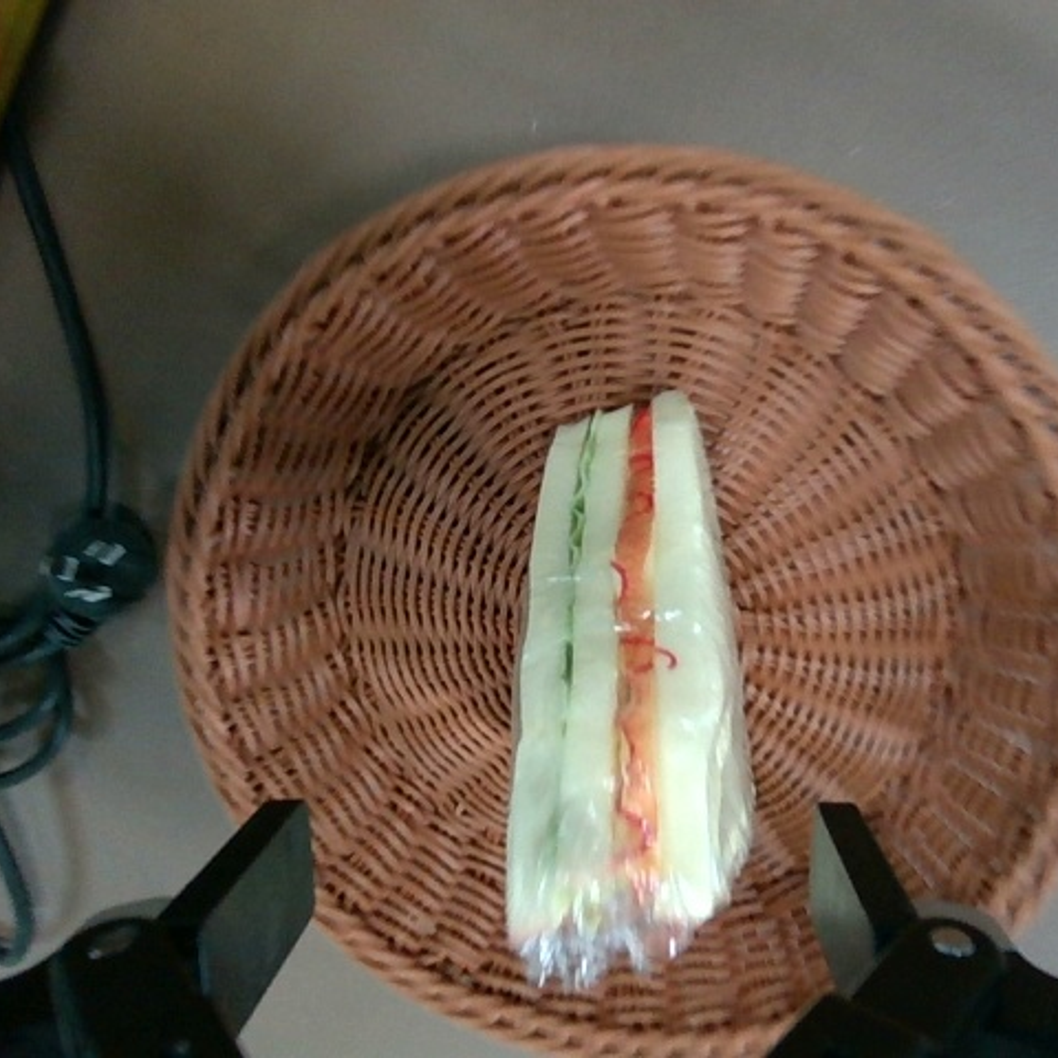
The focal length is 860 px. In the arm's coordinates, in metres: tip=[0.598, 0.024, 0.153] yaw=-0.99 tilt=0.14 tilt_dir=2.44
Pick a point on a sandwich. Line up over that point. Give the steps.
Sandwich: at (627, 695)
Going straight down, the gripper lands at: (605, 719)
Gap right in the image ≈ 0.004 m
Gap up in the image ≈ 0.004 m
Image right, in the arm's axes = (cos(yaw), sin(yaw)) = (cos(-0.99), sin(-0.99)) = (0.549, -0.836)
Image up, in the arm's axes = (-sin(yaw), cos(yaw)) = (0.836, 0.549)
Move = gap right × image right + gap up × image up = 0.004 × (0.549, -0.836) + 0.004 × (0.836, 0.549) = (0.006, -0.001) m
Target = tip + move = (0.598, 0.024) + (0.006, -0.001) = (0.604, 0.023) m
Length of the move = √(0.006² + (-0.001)²) = 0.006 m
Already lined up (within 0.02 m)? 0.006 < 0.02, so yes
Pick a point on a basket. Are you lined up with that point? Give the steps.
Basket: at (362, 441)
Going straight down, the gripper lands at: (605, 719)
Gap right in the image ≈ -0.097 m
Gap up in the image ≈ 0.059 m
Image right, in the arm's axes = (cos(yaw), sin(yaw)) = (cos(-0.99), sin(-0.99)) = (0.549, -0.836)
Image up, in the arm's axes = (-sin(yaw), cos(yaw)) = (0.836, 0.549)
Move = gap right × image right + gap up × image up = -0.097 × (0.549, -0.836) + 0.059 × (0.836, 0.549) = (-0.004, 0.113) m
Target = tip + move = (0.598, 0.024) + (-0.004, 0.113) = (0.594, 0.137) m
Length of the move = √((-0.004)² + 0.113²) = 0.113 m
Lined up (within 0.02 m)? 0.113 ≥ 0.02, so no
